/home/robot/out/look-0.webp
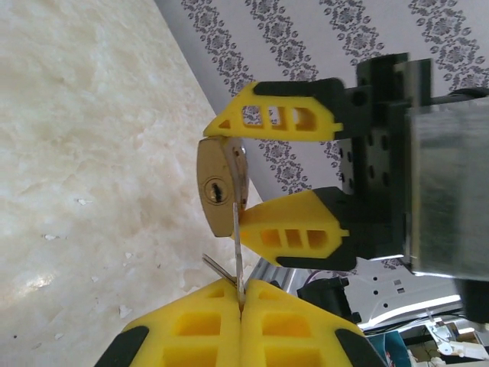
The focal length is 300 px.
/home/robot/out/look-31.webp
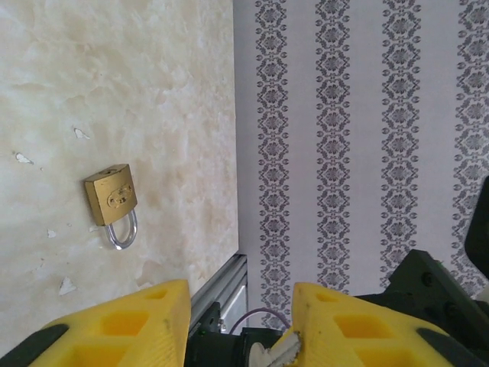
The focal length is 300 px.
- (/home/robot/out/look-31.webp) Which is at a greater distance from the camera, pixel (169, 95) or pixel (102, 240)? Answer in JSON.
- {"result": "pixel (169, 95)"}
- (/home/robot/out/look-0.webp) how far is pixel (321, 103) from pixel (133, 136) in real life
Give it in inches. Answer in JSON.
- {"result_in": 13.4}
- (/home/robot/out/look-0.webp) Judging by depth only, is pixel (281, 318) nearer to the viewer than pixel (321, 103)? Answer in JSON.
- {"result": true}
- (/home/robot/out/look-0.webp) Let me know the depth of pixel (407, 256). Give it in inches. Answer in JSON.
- {"result_in": 5.5}
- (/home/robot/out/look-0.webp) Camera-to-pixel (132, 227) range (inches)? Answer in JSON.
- {"result_in": 13.5}
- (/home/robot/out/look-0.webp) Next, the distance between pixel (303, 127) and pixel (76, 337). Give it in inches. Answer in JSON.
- {"result_in": 9.6}
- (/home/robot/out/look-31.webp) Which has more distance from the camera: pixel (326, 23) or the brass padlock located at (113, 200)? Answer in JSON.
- {"result": "pixel (326, 23)"}
